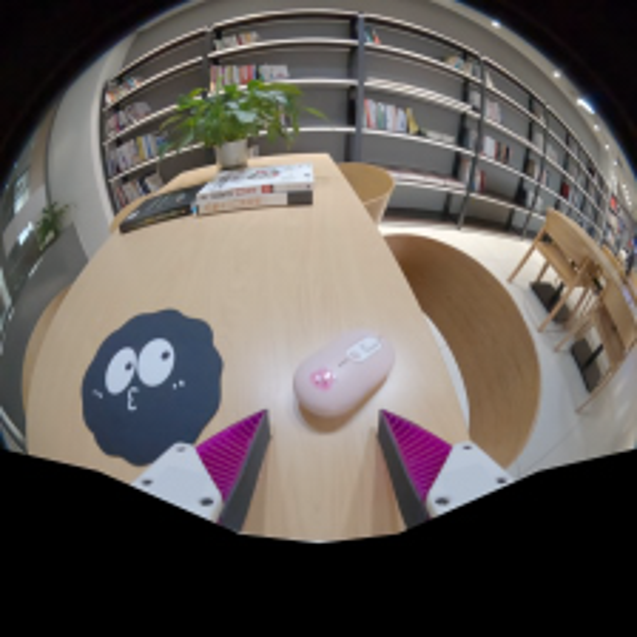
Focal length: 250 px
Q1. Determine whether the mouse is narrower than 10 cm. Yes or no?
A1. Yes

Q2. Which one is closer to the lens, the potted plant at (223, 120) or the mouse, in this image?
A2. The mouse

